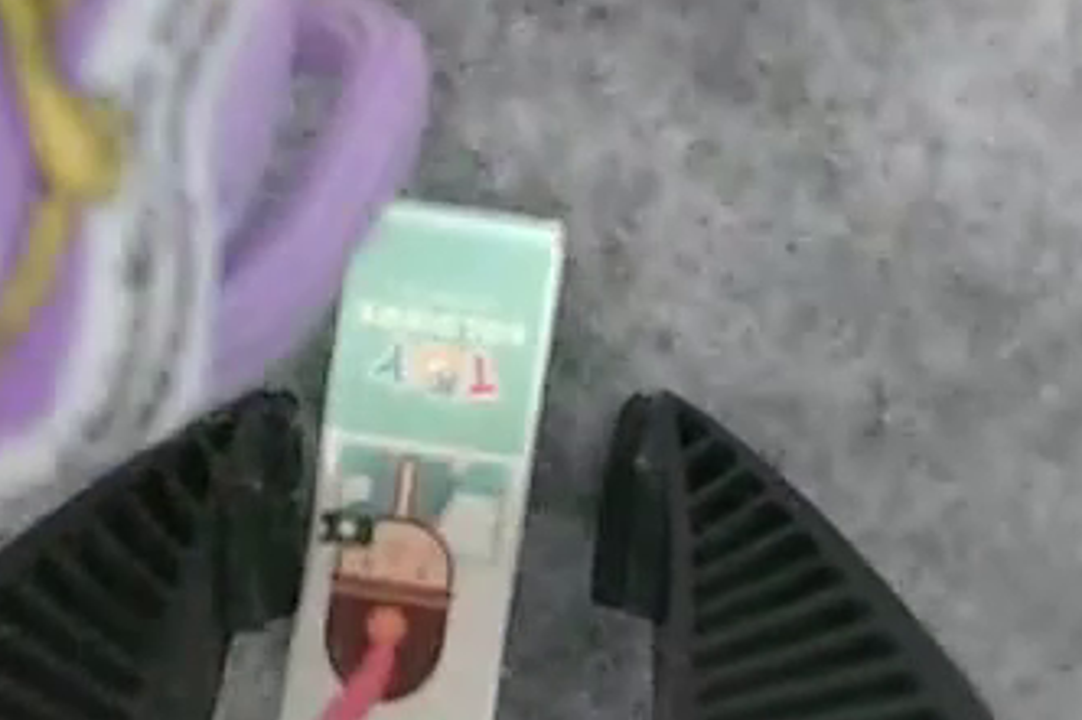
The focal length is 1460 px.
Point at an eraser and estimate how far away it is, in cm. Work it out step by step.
Position in the image: (454, 285)
Endpoints: (305, 584), (508, 614)
Span in pixels = sqrt((508 - 305)^2 + (614 - 584)^2) = 205 px
Real span: about 1.6 cm
Distance = focal length * real span / span in pixels = 1460 * 1.6 / 205 = 11.4 cm
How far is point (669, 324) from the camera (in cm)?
12.3
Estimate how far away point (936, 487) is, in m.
0.12
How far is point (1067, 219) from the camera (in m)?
0.12
